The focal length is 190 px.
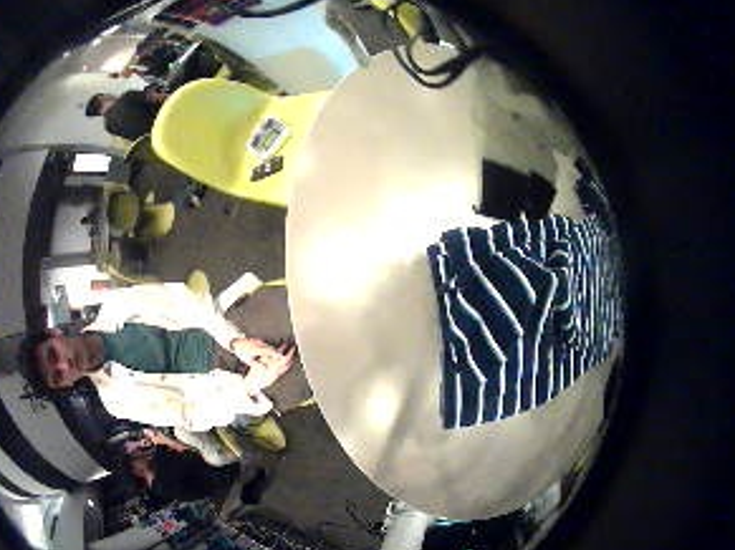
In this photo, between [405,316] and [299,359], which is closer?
[405,316]

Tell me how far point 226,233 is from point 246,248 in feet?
0.927

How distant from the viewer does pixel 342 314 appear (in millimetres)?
234

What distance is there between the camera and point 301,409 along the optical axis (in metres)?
1.064

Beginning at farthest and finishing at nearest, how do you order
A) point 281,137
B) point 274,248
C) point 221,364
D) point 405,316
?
point 274,248, point 281,137, point 221,364, point 405,316

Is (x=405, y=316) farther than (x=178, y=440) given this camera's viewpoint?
No

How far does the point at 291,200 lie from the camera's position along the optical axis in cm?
25.2

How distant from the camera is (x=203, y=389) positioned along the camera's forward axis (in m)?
0.357

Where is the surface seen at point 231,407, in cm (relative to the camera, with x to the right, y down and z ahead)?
(-38.3, 40.4, 37.5)

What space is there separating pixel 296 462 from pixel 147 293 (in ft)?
5.671

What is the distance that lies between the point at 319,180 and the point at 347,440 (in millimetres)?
380

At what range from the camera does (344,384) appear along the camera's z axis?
0.230m

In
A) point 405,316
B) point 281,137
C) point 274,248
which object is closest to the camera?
point 405,316

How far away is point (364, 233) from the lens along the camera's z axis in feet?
0.761

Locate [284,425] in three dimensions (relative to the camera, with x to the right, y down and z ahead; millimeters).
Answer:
(-554, 1167, 1075)

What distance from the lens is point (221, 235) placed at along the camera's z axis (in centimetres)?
122.4

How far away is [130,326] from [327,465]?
1613 mm

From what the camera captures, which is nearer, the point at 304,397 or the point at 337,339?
the point at 337,339

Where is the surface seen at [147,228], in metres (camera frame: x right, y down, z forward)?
(-2.373, -0.727, 1.189)

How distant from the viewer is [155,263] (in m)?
1.511

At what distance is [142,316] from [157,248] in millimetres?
2409

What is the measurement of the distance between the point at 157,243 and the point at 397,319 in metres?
3.049

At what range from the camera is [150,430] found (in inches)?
16.48
